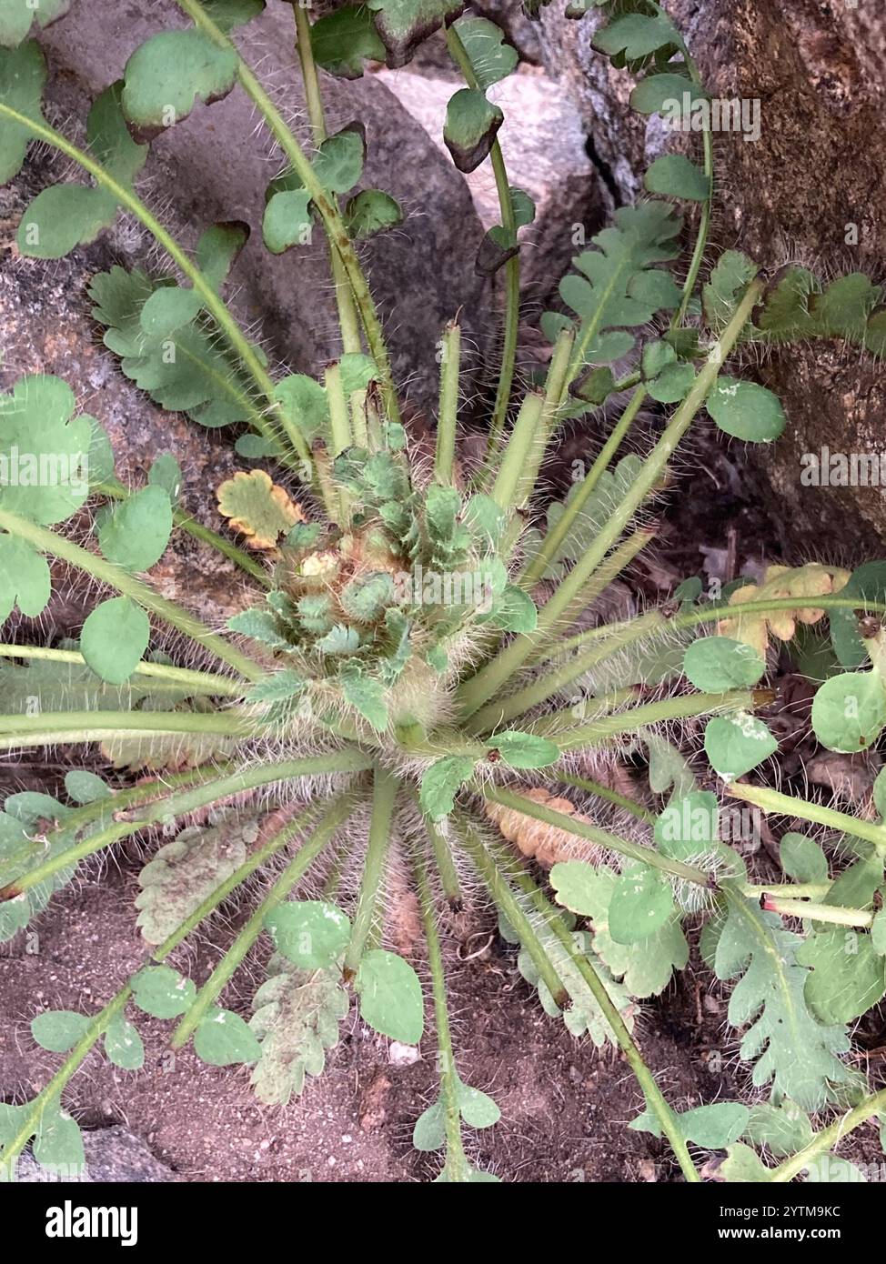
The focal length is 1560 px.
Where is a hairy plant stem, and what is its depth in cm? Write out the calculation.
Position in the image: (612, 527)
Edges: (471, 713), (760, 285)
Size in the image = sqrt((760 - 471)^2 + (713 - 285)^2) = 516 px
Real size: about 15.2 cm
Distance = focal length * real size / size in the image = 1560 * 15.2 / 516 = 46.0 cm
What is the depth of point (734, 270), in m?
0.439
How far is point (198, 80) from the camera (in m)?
0.390
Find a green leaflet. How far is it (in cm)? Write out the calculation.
Position in the image: (775, 1007)
Edges: (727, 887), (820, 1108)
Size in the image = sqrt((820 - 727)^2 + (1108 - 887)^2) = 240 px
Real size: about 6.6 cm
Distance = focal length * real size / size in the image = 1560 * 6.6 / 240 = 42.9 cm
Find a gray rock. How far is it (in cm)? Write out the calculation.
Position in the image: (107, 1162)
Edges: (19, 1166), (169, 1168)
Size in the image = sqrt((169 - 19)^2 + (1168 - 1166)^2) = 150 px
Real size: about 4.3 cm
Distance = focal length * real size / size in the image = 1560 * 4.3 / 150 = 44.7 cm
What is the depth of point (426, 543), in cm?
40.5
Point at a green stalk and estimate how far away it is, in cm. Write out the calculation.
Position in the image: (511, 262)
Edges: (454, 26), (488, 463)
Size in the image = sqrt((488 - 454)^2 + (463 - 26)^2) = 438 px
Real size: about 13.8 cm
Distance = focal length * real size / size in the image = 1560 * 13.8 / 438 = 49.2 cm
